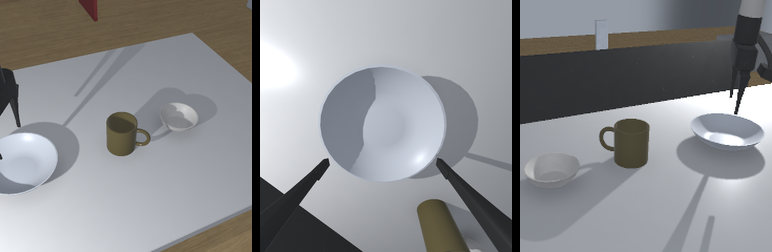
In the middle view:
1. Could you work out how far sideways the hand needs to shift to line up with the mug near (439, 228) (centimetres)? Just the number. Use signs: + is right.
+10.8
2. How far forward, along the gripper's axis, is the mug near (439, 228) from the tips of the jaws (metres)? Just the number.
0.046
